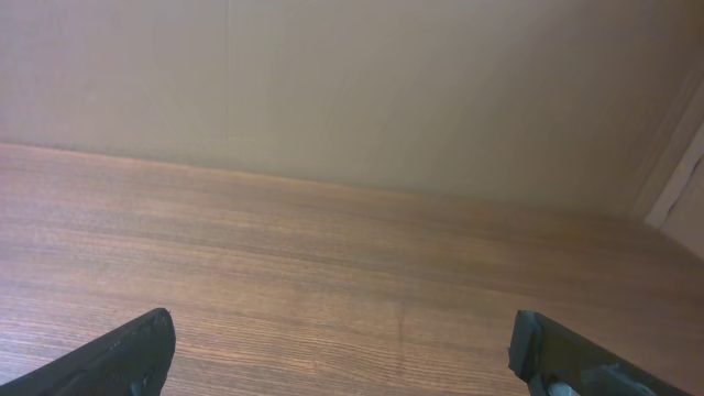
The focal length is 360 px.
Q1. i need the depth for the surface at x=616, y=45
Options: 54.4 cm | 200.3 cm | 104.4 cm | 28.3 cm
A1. 54.4 cm

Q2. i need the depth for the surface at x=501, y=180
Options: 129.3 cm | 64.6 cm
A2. 64.6 cm

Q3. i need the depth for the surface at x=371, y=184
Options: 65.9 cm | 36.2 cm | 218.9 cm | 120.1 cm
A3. 65.9 cm

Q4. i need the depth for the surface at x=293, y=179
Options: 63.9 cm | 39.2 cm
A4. 63.9 cm

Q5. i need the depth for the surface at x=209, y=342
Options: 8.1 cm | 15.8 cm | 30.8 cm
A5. 30.8 cm

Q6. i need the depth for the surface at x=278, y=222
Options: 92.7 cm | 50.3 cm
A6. 50.3 cm

